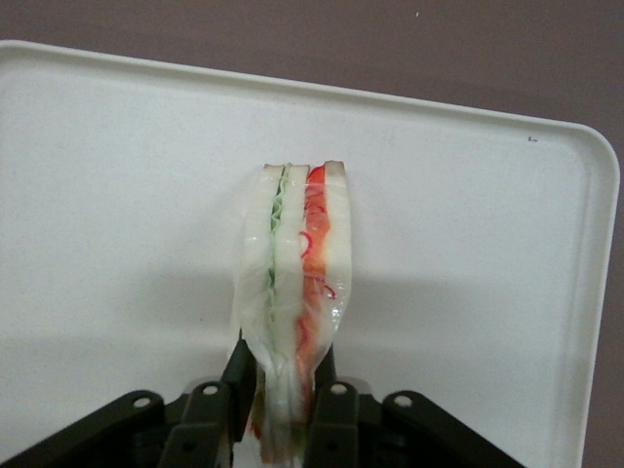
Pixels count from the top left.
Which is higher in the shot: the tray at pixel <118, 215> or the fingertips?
the tray at pixel <118, 215>

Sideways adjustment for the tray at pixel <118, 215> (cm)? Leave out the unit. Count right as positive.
-9.6

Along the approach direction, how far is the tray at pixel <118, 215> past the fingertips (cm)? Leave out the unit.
5.4

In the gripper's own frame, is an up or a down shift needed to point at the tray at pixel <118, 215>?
up

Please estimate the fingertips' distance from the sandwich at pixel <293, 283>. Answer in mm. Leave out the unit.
40

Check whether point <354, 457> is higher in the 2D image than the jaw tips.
no

